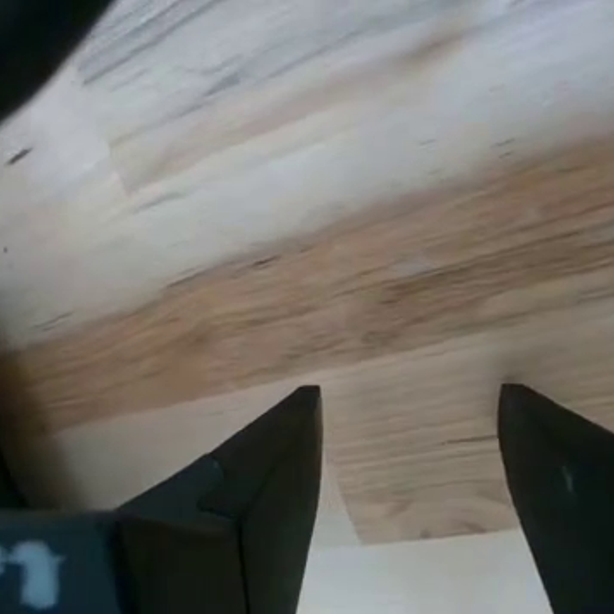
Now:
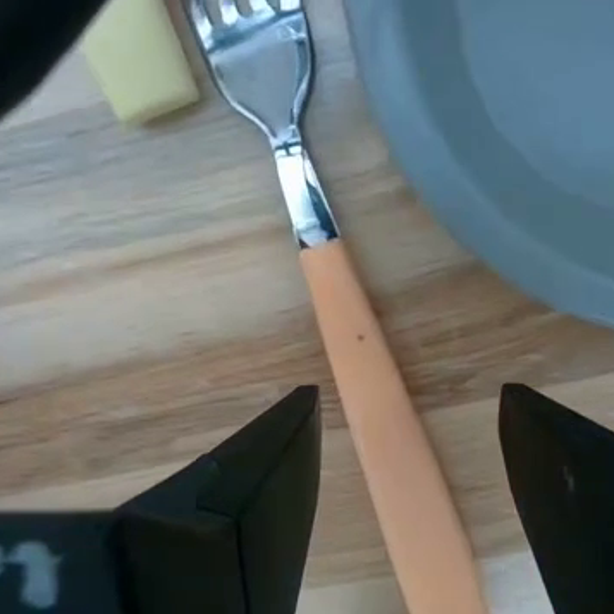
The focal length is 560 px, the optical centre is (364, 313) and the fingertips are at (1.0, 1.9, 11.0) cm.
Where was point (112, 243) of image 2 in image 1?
[407, 19]
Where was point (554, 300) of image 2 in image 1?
out of view
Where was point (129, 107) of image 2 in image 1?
out of view
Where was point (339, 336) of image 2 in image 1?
out of view
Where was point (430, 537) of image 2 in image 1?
out of view
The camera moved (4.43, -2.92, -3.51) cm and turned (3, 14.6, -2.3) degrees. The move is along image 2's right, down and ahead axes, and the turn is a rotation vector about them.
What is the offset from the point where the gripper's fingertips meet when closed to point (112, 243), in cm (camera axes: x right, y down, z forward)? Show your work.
Match in image 1: (407, 19)
Lens distortion: small
Without the rotation = (407, 19) rotated by (-3, -14.6, 2.3) degrees = (275, 52)
Shift in y = 52 - 243 = -191 px
Pixels from centre = 52 - 313 = -261 px
Depth = (focal length * move down - pixels from centre * move ahead) / shift = (560 * (-2.92) - (-261) * (-3.51)) / (-191) = (-1635.2 - 916.11) / (-191) = -2551.31 / (-191) = 13.4 cm
Right of the camera = (x - centre x) * depth / focal length = (112 - 364) * 13.4 / 560 = -6.0 cm
Down from the camera = (y - centre y) * depth / focal length = (243 - 313) * 13.4 / 560 = -1.7 cm
Offset = (right, down, depth) - fingertips = (-6.0, -1.7, 13.4) - (1.0, 1.9, 11.0) = (-7.0, -3.6, 2.4) cm
Between the fingers? no
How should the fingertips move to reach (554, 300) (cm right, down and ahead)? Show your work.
Match in image 1: out of view, so can't triangulate
Estimated depth ~ 10.7 cm
Right of the camera = (x - centre x) * depth / focal length = (554 - 364) * 10.7 / 560 = 3.6 cm
Down from the camera = (y - centre y) * depth / focal length = (300 - 313) * 10.7 / 560 = -0.2 cm
Offset = (right, down, depth) - fingertips = (3.6, -0.2, 10.7) - (1.0, 1.9, 11.0) = (2.6, -2.1, -0.3) cm
Between the fingers? no
